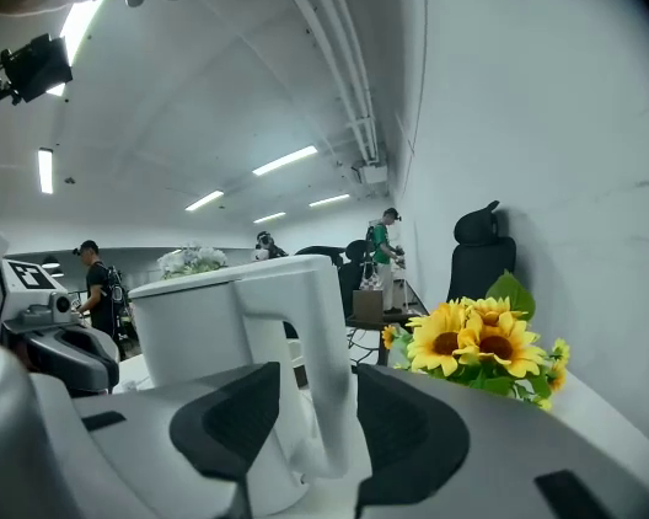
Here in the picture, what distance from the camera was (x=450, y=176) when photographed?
44.11 inches

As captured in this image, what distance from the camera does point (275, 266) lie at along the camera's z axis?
0.10 metres

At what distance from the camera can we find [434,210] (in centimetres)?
170.4

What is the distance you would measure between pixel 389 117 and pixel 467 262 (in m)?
2.95

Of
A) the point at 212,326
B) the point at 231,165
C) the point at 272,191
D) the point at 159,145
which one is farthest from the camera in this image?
the point at 272,191

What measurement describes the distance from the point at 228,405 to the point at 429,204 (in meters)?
2.21

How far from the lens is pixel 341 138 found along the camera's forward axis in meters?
3.58

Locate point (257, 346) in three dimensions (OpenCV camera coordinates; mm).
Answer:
(-48, 63, 122)

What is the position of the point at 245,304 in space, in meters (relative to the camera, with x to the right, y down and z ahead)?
(-0.049, 0.028, 0.107)

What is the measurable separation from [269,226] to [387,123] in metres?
4.46

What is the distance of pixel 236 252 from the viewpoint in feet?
18.16

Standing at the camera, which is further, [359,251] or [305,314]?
[359,251]

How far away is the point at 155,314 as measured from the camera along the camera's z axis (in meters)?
0.10

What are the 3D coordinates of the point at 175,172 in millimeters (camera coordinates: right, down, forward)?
(-3460, -2096, 3422)

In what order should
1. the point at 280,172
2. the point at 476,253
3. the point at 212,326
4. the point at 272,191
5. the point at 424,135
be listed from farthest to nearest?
the point at 272,191
the point at 280,172
the point at 424,135
the point at 476,253
the point at 212,326

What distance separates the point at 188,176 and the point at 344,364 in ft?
17.61

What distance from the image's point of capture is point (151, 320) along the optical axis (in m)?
0.10

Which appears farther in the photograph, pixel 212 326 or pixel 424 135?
pixel 424 135

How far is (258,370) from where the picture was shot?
0.263 ft

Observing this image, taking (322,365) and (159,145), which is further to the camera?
(159,145)

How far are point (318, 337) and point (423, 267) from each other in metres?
3.05

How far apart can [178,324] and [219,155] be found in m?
4.57

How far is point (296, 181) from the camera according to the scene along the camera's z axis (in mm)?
5142
